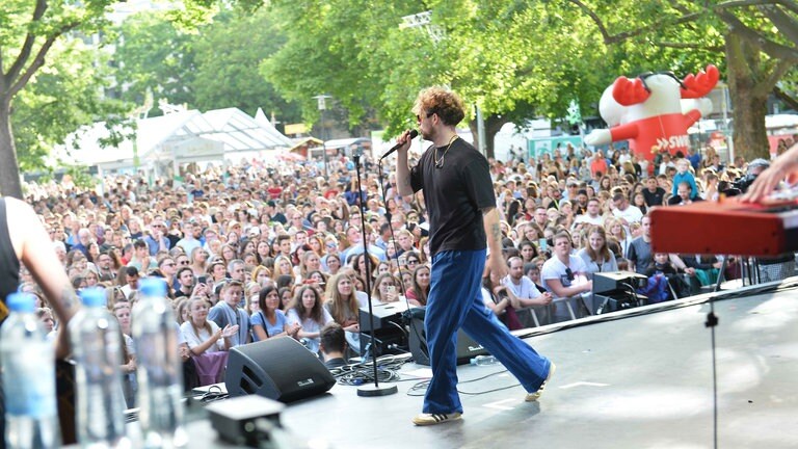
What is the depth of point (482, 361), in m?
7.379
